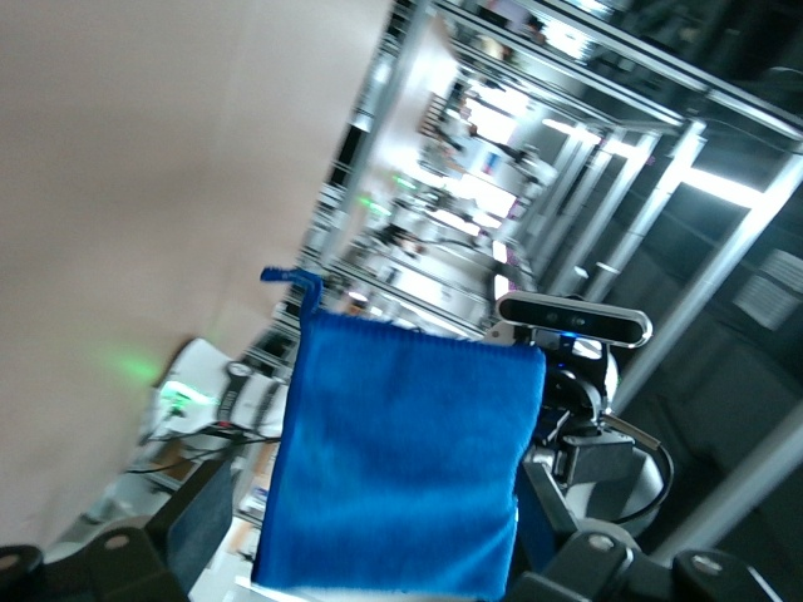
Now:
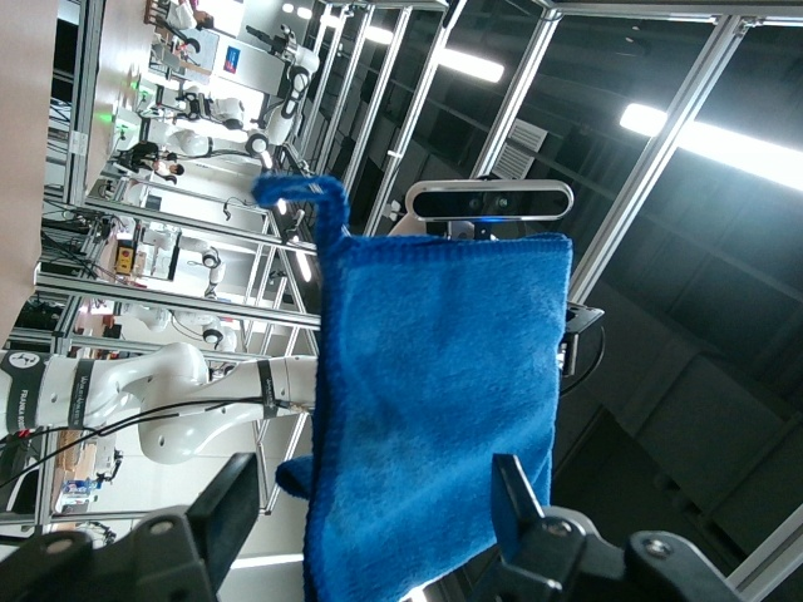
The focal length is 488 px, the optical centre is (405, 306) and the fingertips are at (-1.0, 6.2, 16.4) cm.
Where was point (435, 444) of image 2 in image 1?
[368, 471]
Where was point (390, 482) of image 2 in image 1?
[327, 483]
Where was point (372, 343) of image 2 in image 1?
[334, 381]
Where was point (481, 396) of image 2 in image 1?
[420, 451]
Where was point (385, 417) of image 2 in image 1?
[327, 434]
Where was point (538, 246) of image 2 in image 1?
[500, 351]
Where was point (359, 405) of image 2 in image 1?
[311, 420]
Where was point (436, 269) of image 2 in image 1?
[390, 344]
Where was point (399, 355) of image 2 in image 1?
[353, 397]
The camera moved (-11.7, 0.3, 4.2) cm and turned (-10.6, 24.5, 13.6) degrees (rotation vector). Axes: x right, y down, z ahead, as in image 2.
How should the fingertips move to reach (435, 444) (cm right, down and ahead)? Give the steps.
Same point in image 1: (368, 471)
Lens distortion: small
With the camera's turn undone = (368, 471) rotated by (10.6, -24.5, -13.6) degrees = (180, 418)
Parallax in x = 180 - 435 = -255 px
Pixels from centre = 180 - 405 = -225 px
Depth = (focal length * move right - pixels from centre * move ahead) / parallax = (488 * (-11.7) - (-225) * 4.2) / (-255) = (-5709.6 - (-945)) / (-255) = -4764.6 / (-255) = 18.7 cm
Right of the camera = (x - centre x) * depth / focal length = (435 - 405) * 18.7 / 488 = 1.1 cm
Down from the camera = (y - centre y) * depth / focal length = (444 - 306) * 18.7 / 488 = 5.3 cm
Offset = (right, down, depth) - fingertips = (1.1, 5.3, 18.7) - (-1.0, 6.2, 16.4) = (2.1, -0.9, 2.3) cm
Would closing now pinch that exact spot? no
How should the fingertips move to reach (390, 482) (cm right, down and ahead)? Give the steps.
Same point in image 1: (327, 483)
Lens distortion: small
With the camera's turn undone = (327, 483) rotated by (10.6, -24.5, -13.6) degrees = (137, 446)
Parallax in x = 137 - 390 = -253 px
Pixels from centre = 137 - 405 = -268 px
Depth = (focal length * move right - pixels from centre * move ahead) / parallax = (488 * (-11.7) - (-268) * 4.2) / (-253) = (-5709.6 - (-1125.6)) / (-253) = -4584 / (-253) = 18.1 cm
Right of the camera = (x - centre x) * depth / focal length = (390 - 405) * 18.1 / 488 = -0.6 cm
Down from the camera = (y - centre y) * depth / focal length = (482 - 306) * 18.1 / 488 = 6.5 cm
Offset = (right, down, depth) - fingertips = (-0.6, 6.5, 18.1) - (-1.0, 6.2, 16.4) = (0.4, 0.3, 1.7) cm
Would closing now pinch that exact spot? no
